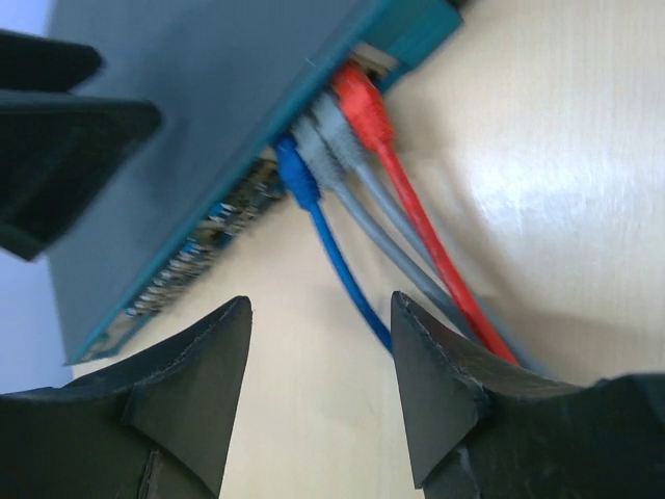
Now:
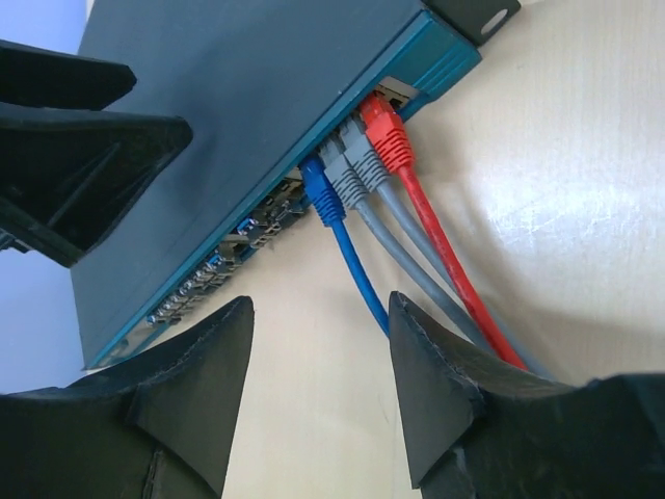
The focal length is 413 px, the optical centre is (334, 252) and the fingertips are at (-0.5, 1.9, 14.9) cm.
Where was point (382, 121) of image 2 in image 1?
[358, 94]
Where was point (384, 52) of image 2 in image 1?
[356, 14]
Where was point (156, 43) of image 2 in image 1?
[124, 22]
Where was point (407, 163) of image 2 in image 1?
[386, 139]
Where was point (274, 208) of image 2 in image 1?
[249, 192]
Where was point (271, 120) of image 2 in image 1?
[241, 96]
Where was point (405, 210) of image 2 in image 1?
[385, 190]
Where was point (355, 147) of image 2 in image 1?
[330, 122]
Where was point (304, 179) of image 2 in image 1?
[279, 159]
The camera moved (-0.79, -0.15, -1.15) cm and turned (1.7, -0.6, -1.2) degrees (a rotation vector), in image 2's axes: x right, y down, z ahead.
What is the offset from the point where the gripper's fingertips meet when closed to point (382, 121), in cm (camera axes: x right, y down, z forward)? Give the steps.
Same point in image 1: (358, 94)
Lens distortion: small
With the camera's turn undone = (358, 94) rotated by (-1.7, 0.6, 1.2) degrees = (365, 108)
Shift in x = 365 - 382 = -17 px
Pixels from centre = 365 - 334 = 31 px
Depth = (focal length · move right - pixels from centre · move ahead) / shift = (413 · (-0.79) - 31 · (-1.15)) / (-17) = (-326.27 - (-35.65)) / (-17) = -290.62 / (-17) = 17.1 cm
Right of the camera = (x - centre x) · depth / focal length = (382 - 334) · 17.1 / 413 = 2.0 cm
Down from the camera = (y - centre y) · depth / focal length = (121 - 252) · 17.1 / 413 = -5.4 cm
From the fingertips = (right, down, depth) - fingertips = (2.0, -5.4, 17.1) - (-0.5, 1.9, 14.9) = (2.5, -7.3, 2.2) cm
Between the fingers? no
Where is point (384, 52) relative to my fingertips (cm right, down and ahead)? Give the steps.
Same point in image 1: (356, 14)
Lens distortion: small
With the camera's turn undone = (356, 14) rotated by (-1.7, 0.6, 1.2) degrees = (365, 30)
Shift in y = 30 - 52 = -22 px
Pixels from centre = 30 - 252 = -222 px
Depth = (focal length · move down - pixels from centre · move ahead) / shift = (413 · (-0.15) - (-222) · (-1.15)) / (-22) = (-61.95 - 255.3) / (-22) = -317.25 / (-22) = 14.4 cm
Right of the camera = (x - centre x) · depth / focal length = (384 - 334) · 14.4 / 413 = 1.7 cm
Down from the camera = (y - centre y) · depth / focal length = (52 - 252) · 14.4 / 413 = -7.0 cm
From the fingertips = (right, down, depth) - fingertips = (1.7, -7.0, 14.4) - (-0.5, 1.9, 14.9) = (2.2, -8.9, -0.5) cm
Between the fingers? no
